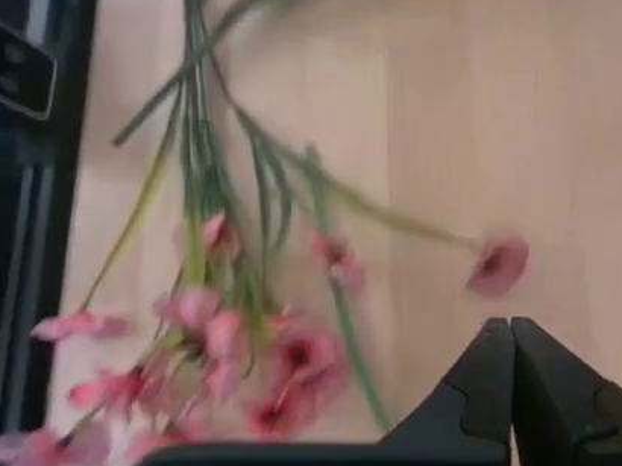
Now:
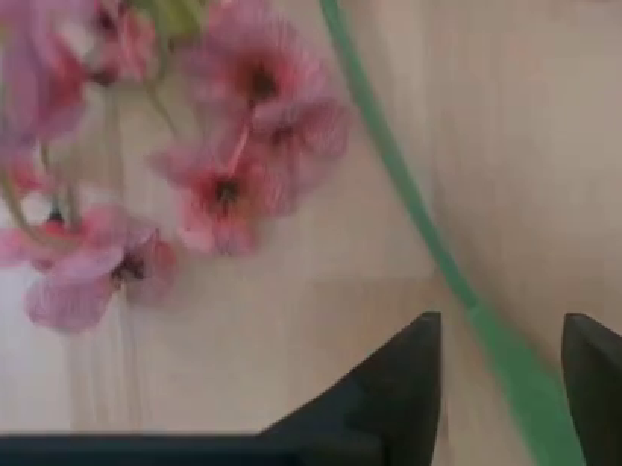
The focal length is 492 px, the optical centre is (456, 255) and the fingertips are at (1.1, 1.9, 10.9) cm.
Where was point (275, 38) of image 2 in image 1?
[309, 334]
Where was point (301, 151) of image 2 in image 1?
[318, 390]
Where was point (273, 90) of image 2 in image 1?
[305, 362]
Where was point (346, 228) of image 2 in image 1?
[342, 434]
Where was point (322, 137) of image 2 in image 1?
[331, 382]
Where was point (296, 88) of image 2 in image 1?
[318, 359]
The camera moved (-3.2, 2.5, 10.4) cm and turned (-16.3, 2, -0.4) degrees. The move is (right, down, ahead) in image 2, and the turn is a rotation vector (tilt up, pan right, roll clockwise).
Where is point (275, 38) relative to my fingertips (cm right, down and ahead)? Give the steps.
Same point in image 1: (309, 334)
Lens distortion: small
Without the rotation = (309, 334) rotated by (16.3, -2, 0.4) degrees = (291, 192)
Parallax in y = 192 - 38 = 154 px
Pixels from centre = 192 - 255 = -63 px
Depth = (focal length × move down - pixels from centre × move ahead) / parallax = (492 × 2.5 - (-63) × 10.4) / 154 = (1230 - (-655.2)) / 154 = 1885.2 / 154 = 12.2 cm
Right of the camera = (x - centre x) × depth / focal length = (275 - 456) × 12.2 / 492 = -4.5 cm
Down from the camera = (y - centre y) × depth / focal length = (38 - 255) × 12.2 / 492 = -5.4 cm
From the fingertips = (right, down, depth) - fingertips = (-4.5, -5.4, 12.2) - (1.1, 1.9, 10.9) = (-5.6, -7.3, 1.3) cm
Between the fingers? no
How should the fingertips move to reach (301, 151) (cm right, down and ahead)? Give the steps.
Same point in image 1: (318, 390)
Lens distortion: small
Without the rotation = (318, 390) rotated by (16.3, -2, 0.4) degrees = (304, 246)
Parallax in y = 246 - 151 = 95 px
Pixels from centre = 246 - 255 = -9 px
Depth = (focal length × move down - pixels from centre × move ahead) / parallax = (492 × 2.5 - (-9) × 10.4) / 95 = (1230 - (-93.6)) / 95 = 1323.6 / 95 = 13.9 cm
Right of the camera = (x - centre x) × depth / focal length = (301 - 456) × 13.9 / 492 = -4.4 cm
Down from the camera = (y - centre y) × depth / focal length = (151 - 255) × 13.9 / 492 = -2.9 cm
From the fingertips = (right, down, depth) - fingertips = (-4.4, -2.9, 13.9) - (1.1, 1.9, 10.9) = (-5.5, -4.8, 3.0) cm
Between the fingers? no
